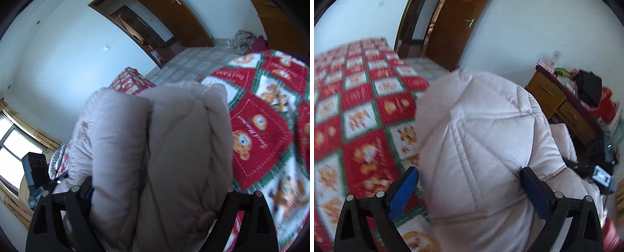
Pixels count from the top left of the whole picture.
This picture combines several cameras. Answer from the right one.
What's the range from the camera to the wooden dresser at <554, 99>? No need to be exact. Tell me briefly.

Maybe 776 millimeters.

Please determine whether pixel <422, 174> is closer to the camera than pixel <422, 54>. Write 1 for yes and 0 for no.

1

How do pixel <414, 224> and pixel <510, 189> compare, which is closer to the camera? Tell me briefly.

Pixel <510, 189>, it seems.

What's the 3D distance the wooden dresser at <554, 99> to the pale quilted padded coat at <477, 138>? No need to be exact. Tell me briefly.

Looks like 947 millimeters.

